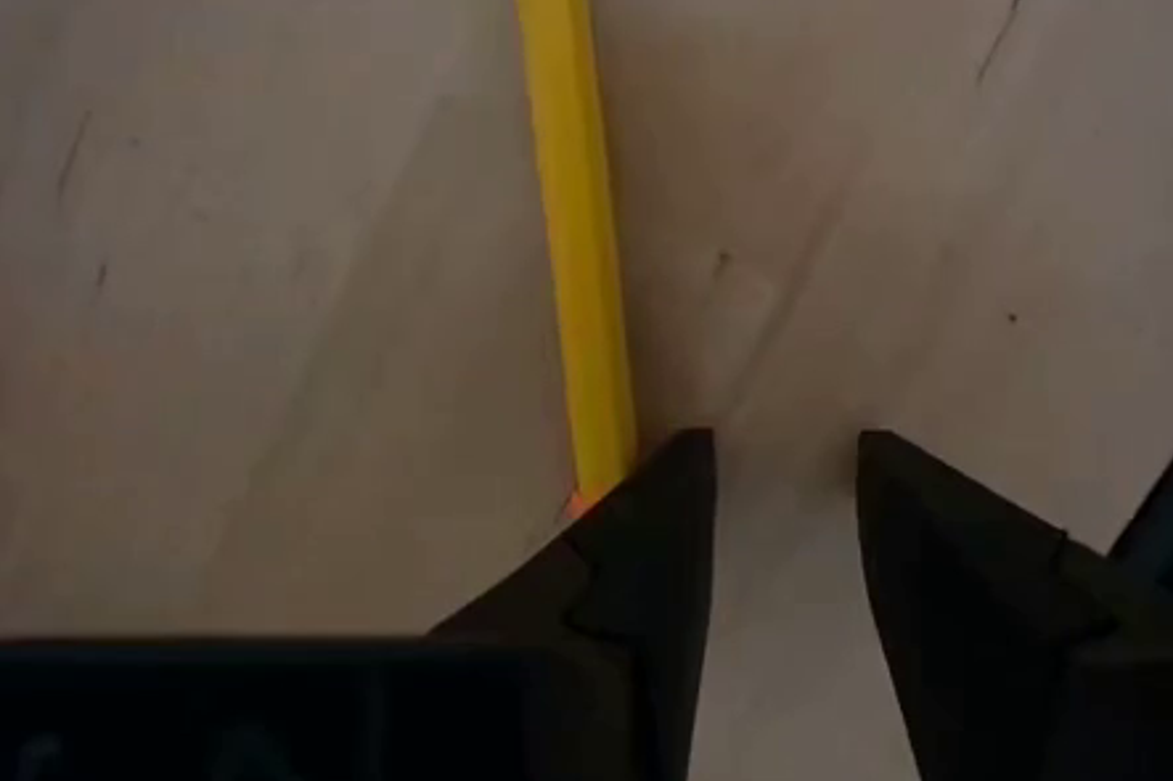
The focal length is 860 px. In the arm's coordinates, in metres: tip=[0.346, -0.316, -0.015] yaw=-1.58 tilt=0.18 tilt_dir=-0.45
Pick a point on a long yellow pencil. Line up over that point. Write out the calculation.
Long yellow pencil: at (589, 305)
Where the gripper would land: (794, 474)
Offset right in the picture ≈ -0.024 m
Offset up in the picture ≈ 0.025 m
Picture right, in the arm's axes = (cos(yaw), sin(yaw)) = (cos(-1.58), sin(-1.58)) = (-0.009, -1.000)
Picture up, in the arm's axes = (-sin(yaw), cos(yaw)) = (1.000, -0.009)
Move = offset right * picture right + offset up * picture up = -0.024 * (-0.009, -1.000) + 0.025 * (1.000, -0.009) = (0.025, 0.024) m
Target = tip + move = (0.346, -0.316) + (0.025, 0.024) = (0.371, -0.292) m
Length of the move = sqrt(0.025^2 + 0.024^2) = 0.035 m
Lined up before moving (within 0.02 m)? 0.035 >= 0.02, so no
